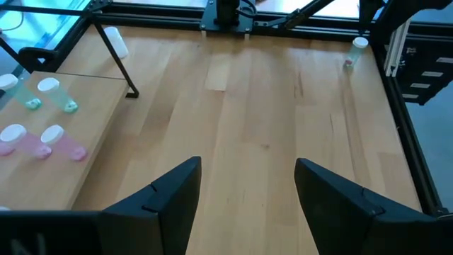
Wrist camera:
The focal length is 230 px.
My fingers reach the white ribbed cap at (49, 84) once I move 11.1 in left, 0.1 in up and 9.7 in forward.
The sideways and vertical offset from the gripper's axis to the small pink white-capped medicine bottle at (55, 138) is 9.1 in left and 2.1 in down.
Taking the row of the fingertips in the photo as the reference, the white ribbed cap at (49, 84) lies above it.
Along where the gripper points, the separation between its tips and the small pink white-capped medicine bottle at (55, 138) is 6.7 in.
